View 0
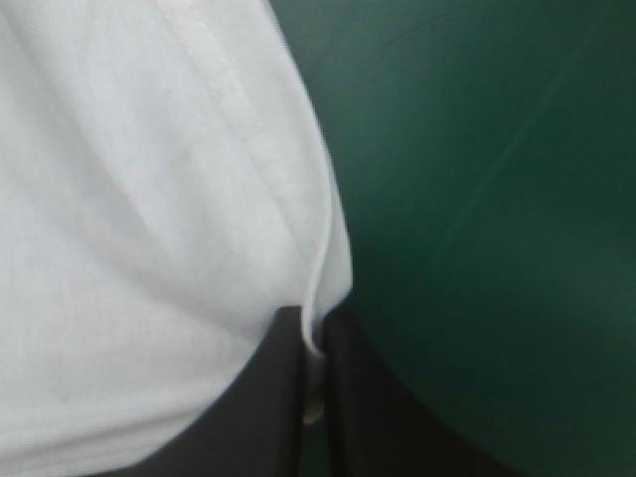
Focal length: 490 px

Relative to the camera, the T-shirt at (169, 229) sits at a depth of 12.3cm.
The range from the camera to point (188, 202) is 12.2cm.
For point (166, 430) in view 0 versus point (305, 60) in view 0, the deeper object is point (166, 430) in view 0.
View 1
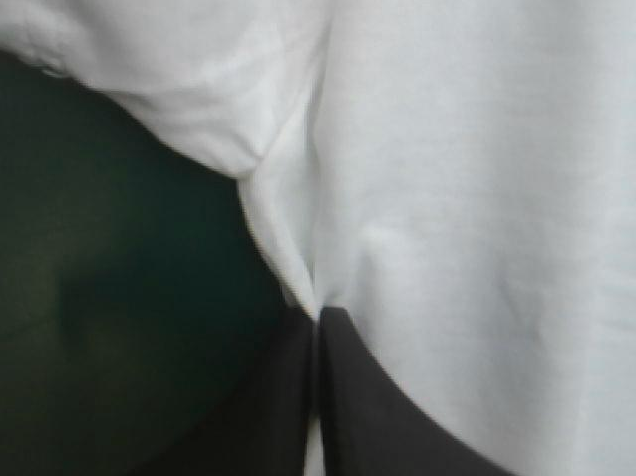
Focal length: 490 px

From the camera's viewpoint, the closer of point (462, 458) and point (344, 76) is point (462, 458).
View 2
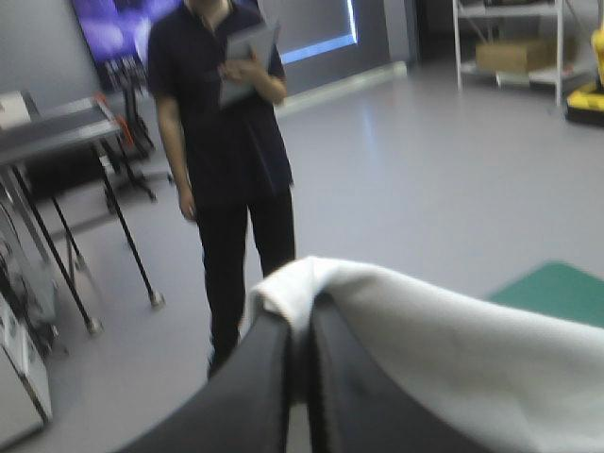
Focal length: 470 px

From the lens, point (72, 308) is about 287.3cm away.
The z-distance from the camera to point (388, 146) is 412.6cm.
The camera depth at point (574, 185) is 288.1cm.
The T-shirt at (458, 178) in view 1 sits 11.8cm from the camera.
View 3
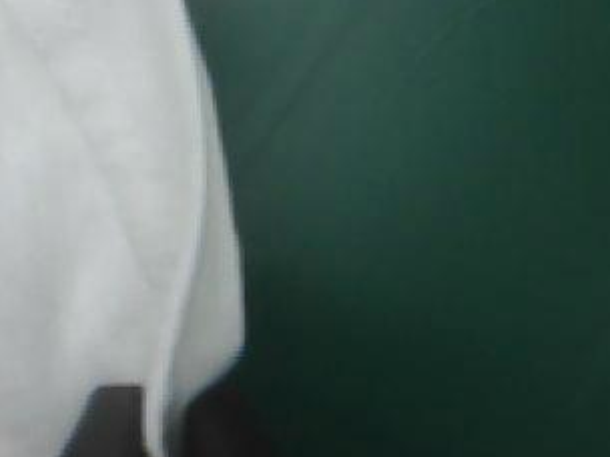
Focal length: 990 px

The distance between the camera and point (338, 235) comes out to 12.0cm.
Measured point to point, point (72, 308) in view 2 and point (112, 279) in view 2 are 29.6cm apart.
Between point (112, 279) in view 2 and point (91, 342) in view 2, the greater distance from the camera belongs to point (112, 279) in view 2.
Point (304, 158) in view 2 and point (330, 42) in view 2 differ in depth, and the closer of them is point (304, 158) in view 2.
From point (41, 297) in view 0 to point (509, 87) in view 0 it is 12.6cm.
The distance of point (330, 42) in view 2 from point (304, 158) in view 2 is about 191.9cm.
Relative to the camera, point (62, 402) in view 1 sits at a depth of 11.5cm.
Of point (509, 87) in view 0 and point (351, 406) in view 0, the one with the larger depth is point (509, 87) in view 0.
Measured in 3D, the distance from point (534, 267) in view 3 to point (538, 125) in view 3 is 1.7cm.
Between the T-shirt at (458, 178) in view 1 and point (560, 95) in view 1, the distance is 3.0cm.
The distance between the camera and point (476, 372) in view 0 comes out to 13.2cm.
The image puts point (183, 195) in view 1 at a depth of 10.7cm.
